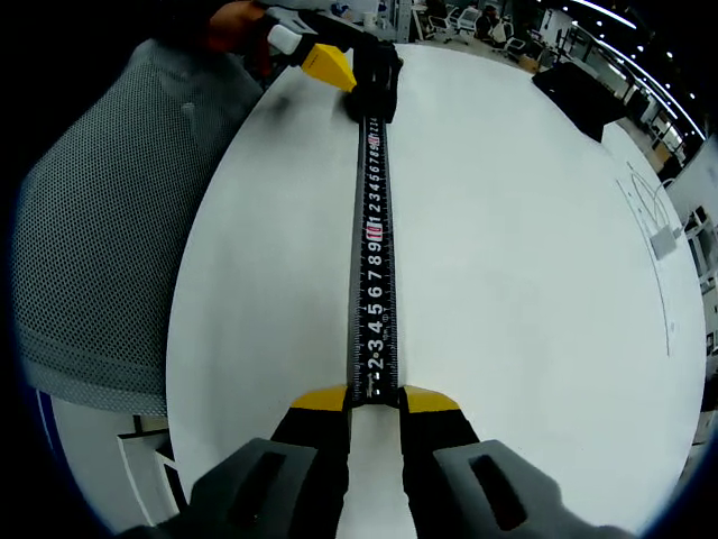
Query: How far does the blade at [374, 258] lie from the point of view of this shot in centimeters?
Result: Estimated at 14.6cm.
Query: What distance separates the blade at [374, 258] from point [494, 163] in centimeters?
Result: Somewhere around 16.2cm.
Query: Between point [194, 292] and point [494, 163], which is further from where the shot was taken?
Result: I think point [494, 163].
